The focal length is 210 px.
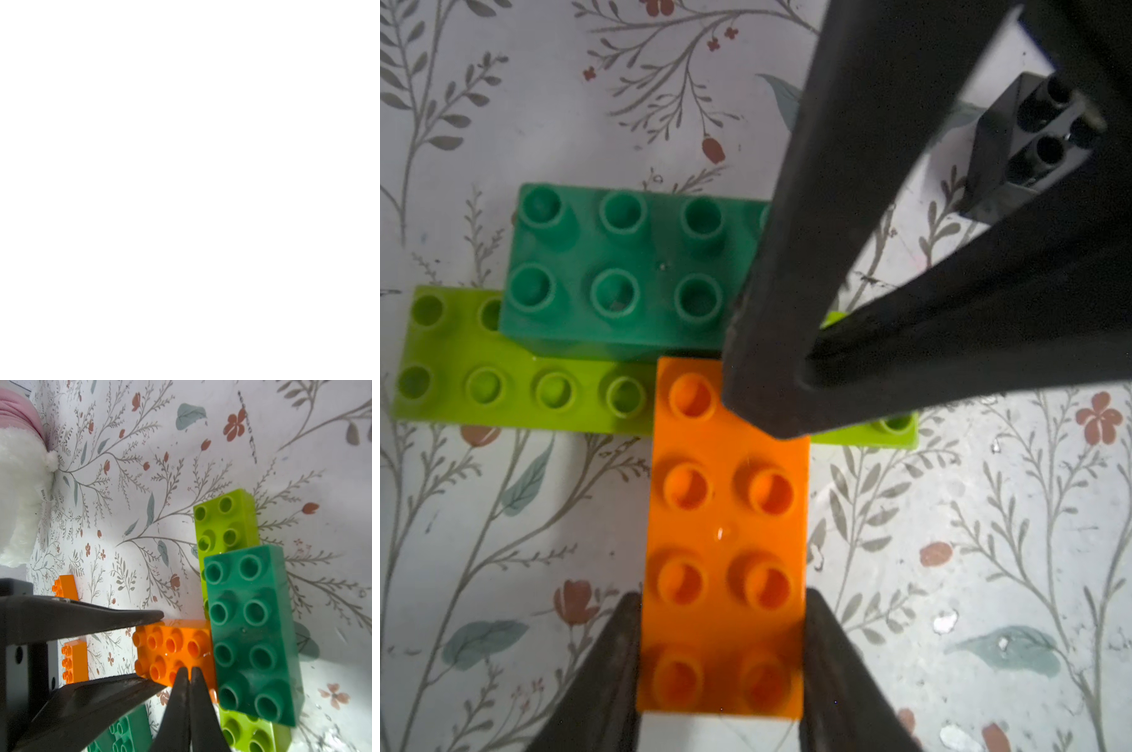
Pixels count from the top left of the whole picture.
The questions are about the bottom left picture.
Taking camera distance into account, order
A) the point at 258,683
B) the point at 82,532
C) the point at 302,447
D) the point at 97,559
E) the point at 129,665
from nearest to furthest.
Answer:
the point at 258,683 < the point at 302,447 < the point at 129,665 < the point at 97,559 < the point at 82,532

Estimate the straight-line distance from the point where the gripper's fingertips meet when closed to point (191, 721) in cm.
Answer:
3.1

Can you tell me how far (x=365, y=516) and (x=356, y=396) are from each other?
1.96 inches

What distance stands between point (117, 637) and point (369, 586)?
227mm

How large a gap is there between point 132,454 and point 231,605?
0.187m

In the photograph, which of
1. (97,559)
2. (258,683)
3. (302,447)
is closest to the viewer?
(258,683)

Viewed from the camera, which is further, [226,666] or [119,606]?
[119,606]

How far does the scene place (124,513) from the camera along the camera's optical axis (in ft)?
0.725

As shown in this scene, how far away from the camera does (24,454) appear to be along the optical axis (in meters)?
0.329

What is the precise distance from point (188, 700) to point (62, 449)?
0.420 meters

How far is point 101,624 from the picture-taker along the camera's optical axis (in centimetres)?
11.7

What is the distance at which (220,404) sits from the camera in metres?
0.137

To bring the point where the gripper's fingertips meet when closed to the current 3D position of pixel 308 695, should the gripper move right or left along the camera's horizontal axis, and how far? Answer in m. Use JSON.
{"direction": "right", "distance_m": 0.059}

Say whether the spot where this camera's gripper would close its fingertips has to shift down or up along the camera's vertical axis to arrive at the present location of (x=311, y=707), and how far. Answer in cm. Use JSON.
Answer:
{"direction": "down", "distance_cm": 1.7}

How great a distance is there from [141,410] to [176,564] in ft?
0.474

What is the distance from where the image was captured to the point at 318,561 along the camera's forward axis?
101 mm

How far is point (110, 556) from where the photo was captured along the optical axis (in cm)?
24.6

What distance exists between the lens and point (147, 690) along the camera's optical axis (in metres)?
0.114

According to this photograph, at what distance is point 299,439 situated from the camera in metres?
0.104

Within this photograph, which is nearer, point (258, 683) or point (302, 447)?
point (258, 683)

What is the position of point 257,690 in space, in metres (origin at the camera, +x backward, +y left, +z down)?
(-0.079, -0.027, 0.044)

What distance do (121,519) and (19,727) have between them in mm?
174

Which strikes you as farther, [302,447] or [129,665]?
[129,665]

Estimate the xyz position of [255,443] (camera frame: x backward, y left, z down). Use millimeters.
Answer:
(-121, -41, -68)

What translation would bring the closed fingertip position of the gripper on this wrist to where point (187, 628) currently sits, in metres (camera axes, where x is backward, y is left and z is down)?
(-0.003, 0.002, -0.022)

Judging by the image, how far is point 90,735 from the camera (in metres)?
0.102

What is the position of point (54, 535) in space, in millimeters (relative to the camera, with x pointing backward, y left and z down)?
(-387, 240, -52)
